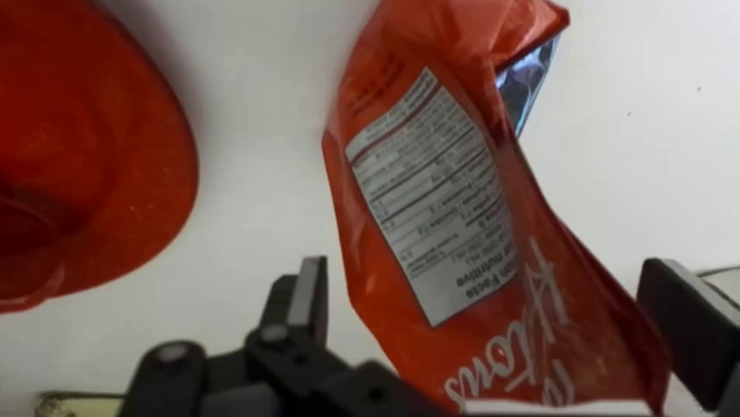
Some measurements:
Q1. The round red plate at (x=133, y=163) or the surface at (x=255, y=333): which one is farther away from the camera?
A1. the round red plate at (x=133, y=163)

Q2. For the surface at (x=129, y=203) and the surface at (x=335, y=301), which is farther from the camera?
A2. the surface at (x=335, y=301)

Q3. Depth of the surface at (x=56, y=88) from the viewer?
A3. 22.8 centimeters

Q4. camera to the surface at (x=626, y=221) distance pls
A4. 36.5 centimeters

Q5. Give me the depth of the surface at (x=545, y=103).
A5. 27.3 centimeters

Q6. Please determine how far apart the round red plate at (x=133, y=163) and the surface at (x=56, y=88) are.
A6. 4.5 centimeters

